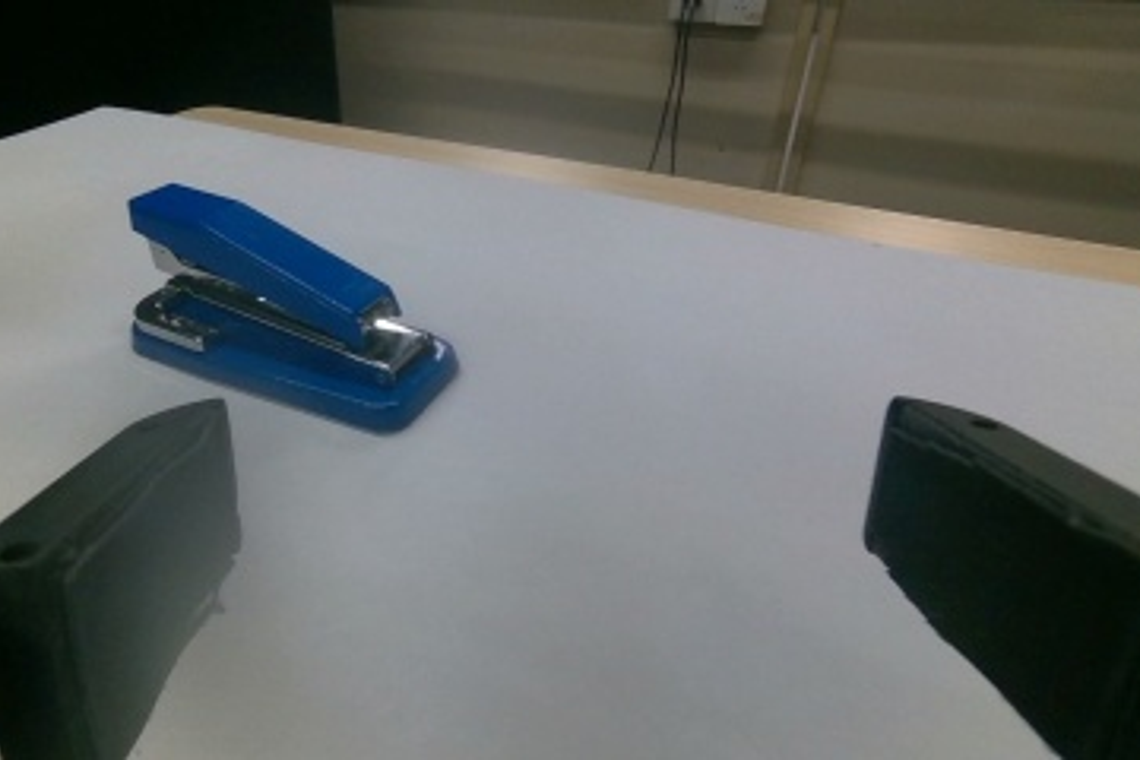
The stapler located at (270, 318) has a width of 5.9 centimetres.
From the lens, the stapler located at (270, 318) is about 25.4 centimetres away.
